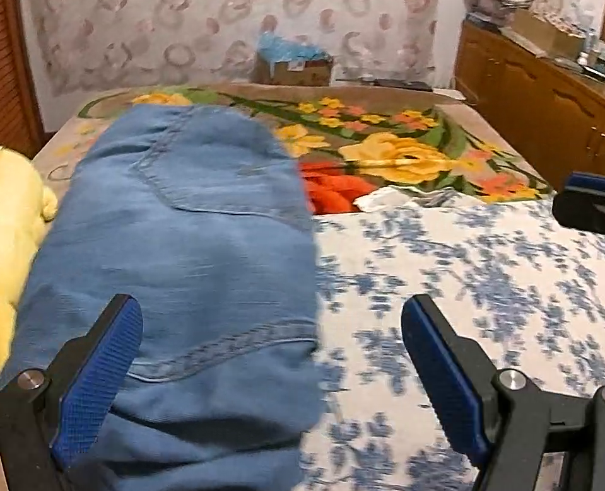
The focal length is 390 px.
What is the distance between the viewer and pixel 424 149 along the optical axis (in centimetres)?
108.2

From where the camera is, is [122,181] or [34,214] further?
[34,214]

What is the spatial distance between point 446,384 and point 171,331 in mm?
117

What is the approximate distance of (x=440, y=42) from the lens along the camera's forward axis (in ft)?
6.34

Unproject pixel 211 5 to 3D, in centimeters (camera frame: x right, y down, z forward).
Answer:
(-42.5, -115.4, 158.7)

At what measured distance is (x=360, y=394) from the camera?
243 mm

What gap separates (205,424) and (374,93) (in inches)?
56.45

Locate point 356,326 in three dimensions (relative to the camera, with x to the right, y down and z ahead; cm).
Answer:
(4.0, 6.0, 28.4)

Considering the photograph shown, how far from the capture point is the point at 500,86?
1.70m

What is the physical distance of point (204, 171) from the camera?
0.23 metres

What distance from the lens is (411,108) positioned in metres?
1.31

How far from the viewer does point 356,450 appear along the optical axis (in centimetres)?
21.0

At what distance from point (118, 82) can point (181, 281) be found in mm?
2000

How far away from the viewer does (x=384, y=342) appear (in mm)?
273

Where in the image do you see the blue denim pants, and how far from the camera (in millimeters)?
[179,282], 170 millimeters

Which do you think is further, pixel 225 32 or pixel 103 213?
pixel 225 32

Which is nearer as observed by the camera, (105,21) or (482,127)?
(482,127)

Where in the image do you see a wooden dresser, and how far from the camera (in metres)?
[582,118], 1.233 metres

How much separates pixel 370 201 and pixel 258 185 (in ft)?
2.17
